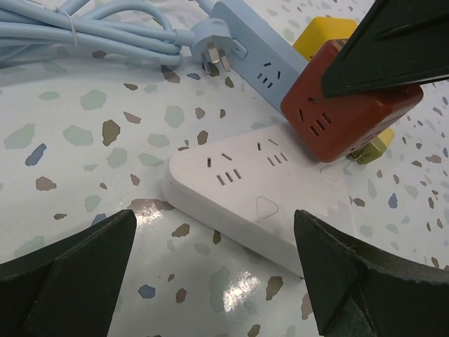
Where is the red cube at pixel x=344, y=109 left-right relative to the gripper fingers, and how far? -> right 0.074 meters
Find the left/right offset of the light blue power strip at pixel x=256, y=60 relative to the tips of the gripper. -> right 0.033 meters
if the hand moves 0.09 meters straight ahead, does it still fall short of the red cube at pixel x=344, y=109
Write 1 for yes and 0 for no. -> 0
